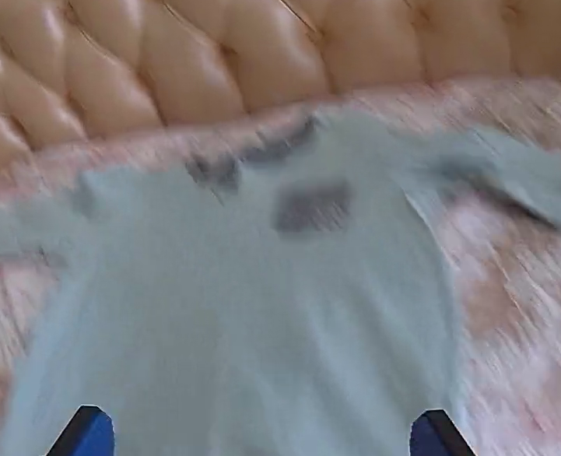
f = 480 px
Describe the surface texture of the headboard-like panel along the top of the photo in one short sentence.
It is padded and tufted, with creases running between the cushioned sections.
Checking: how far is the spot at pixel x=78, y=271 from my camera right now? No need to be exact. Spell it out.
forty-six centimetres
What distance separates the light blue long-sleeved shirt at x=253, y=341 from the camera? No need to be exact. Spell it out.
thirty-four centimetres
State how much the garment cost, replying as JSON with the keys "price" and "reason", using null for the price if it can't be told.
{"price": null, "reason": "The photo doesn't show what the garment cost."}
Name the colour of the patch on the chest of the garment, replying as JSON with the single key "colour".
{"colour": "grey"}
